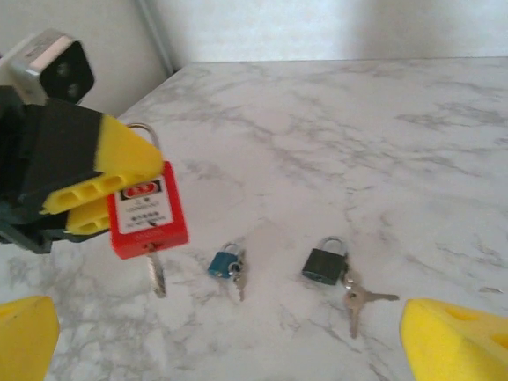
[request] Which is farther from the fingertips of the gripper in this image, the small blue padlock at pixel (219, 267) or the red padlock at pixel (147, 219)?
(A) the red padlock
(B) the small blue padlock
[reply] B
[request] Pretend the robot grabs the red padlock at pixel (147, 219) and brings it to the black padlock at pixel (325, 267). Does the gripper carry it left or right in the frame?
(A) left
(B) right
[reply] B
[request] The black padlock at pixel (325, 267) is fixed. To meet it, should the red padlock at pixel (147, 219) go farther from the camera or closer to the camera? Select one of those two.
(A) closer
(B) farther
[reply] B
